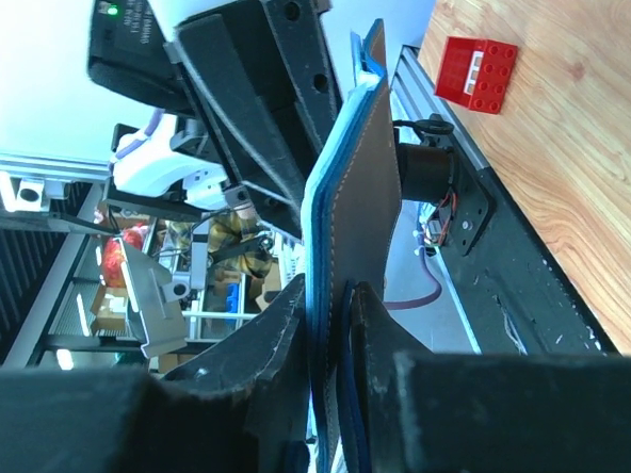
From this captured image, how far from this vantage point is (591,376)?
0.03 metres

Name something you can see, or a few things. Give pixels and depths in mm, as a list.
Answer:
- red brick [476, 74]: 417 mm

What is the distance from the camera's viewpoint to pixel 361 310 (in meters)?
0.11

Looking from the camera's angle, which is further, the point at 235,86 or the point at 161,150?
the point at 161,150

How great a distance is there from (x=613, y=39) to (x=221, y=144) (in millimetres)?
272

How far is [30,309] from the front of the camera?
4430 millimetres

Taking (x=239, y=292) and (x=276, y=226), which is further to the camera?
(x=239, y=292)

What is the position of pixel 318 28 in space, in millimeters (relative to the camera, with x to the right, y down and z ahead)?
(2, -92, 201)

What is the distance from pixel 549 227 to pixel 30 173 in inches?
31.96

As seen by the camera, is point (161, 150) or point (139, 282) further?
point (139, 282)

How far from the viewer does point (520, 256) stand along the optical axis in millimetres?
376

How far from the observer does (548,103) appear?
357mm

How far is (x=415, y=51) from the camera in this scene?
70.6 centimetres

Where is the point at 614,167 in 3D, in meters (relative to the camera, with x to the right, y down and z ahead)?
(0.197, -0.045, 0.284)

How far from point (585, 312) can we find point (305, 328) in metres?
0.27

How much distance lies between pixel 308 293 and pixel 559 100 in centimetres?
33.1

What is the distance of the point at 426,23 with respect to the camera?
690 millimetres

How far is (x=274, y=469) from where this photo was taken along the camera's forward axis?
2.95 inches
